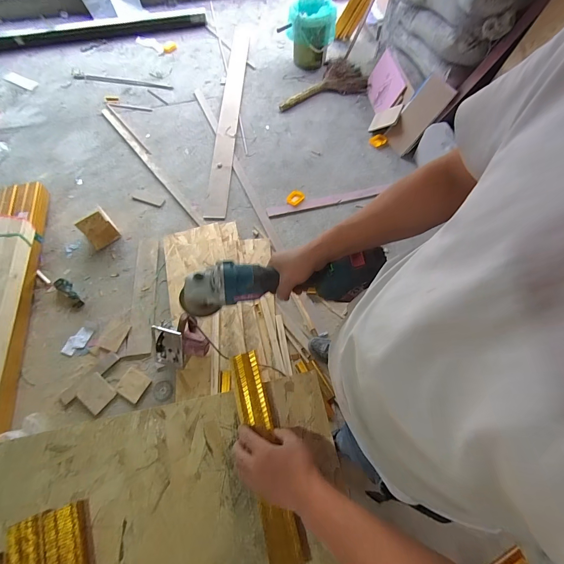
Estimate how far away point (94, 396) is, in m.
1.261
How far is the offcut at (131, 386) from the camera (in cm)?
127.7
